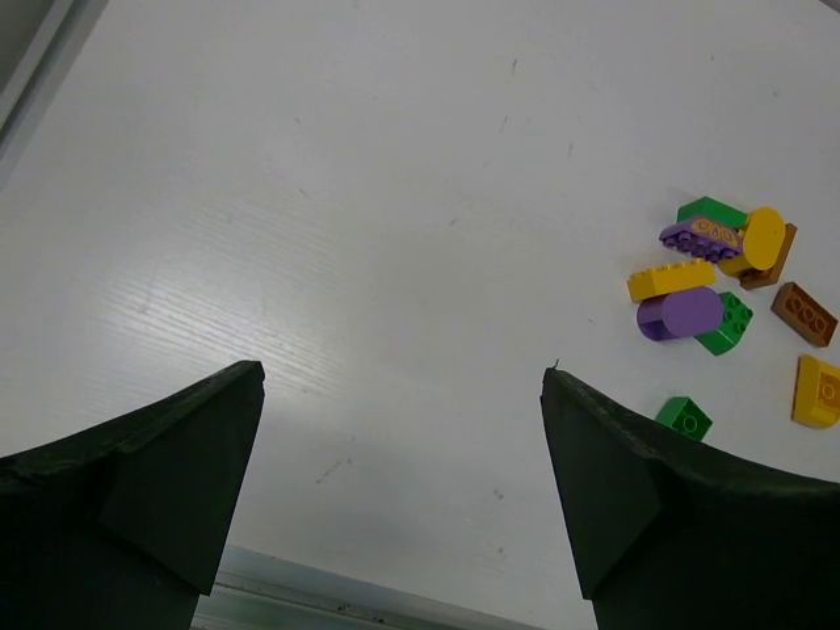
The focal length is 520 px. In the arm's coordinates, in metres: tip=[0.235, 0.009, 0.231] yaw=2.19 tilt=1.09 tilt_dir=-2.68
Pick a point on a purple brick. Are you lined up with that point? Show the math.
Purple brick: at (684, 314)
Spot straight below the gripper: (322, 398)
Error right in the picture ≈ 0.284 m
Error up in the picture ≈ 0.070 m
Picture right, in the arm's axes = (cos(yaw), sin(yaw)) = (cos(2.19), sin(2.19)) = (-0.580, 0.814)
Picture up, in the arm's axes = (-sin(yaw), cos(yaw)) = (-0.814, -0.580)
Move = error right × picture right + error up × picture up = 0.284 × (-0.580, 0.814) + 0.070 × (-0.814, -0.580) = (-0.222, 0.191) m
Target = tip + move = (0.235, 0.009) + (-0.222, 0.191) = (0.013, 0.200) m
Distance to move = √((-0.222)² + 0.191²) = 0.293 m
Lined up (within 0.02 m)? 0.293 ≥ 0.02, so no
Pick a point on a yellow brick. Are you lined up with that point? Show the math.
Yellow brick: at (658, 281)
Spot straight below the gripper: (322, 398)
Error right in the picture ≈ 0.261 m
Error up in the picture ≈ 0.095 m
Picture right, in the arm's axes = (cos(yaw), sin(yaw)) = (cos(2.19), sin(2.19)) = (-0.580, 0.814)
Picture up, in the arm's axes = (-sin(yaw), cos(yaw)) = (-0.814, -0.580)
Move = error right × picture right + error up × picture up = 0.261 × (-0.580, 0.814) + 0.095 × (-0.814, -0.580) = (-0.229, 0.157) m
Target = tip + move = (0.235, 0.009) + (-0.229, 0.157) = (0.006, 0.166) m
Distance to move = √((-0.229)² + 0.157²) = 0.278 m
Lined up (within 0.02 m)? 0.278 ≥ 0.02, so no
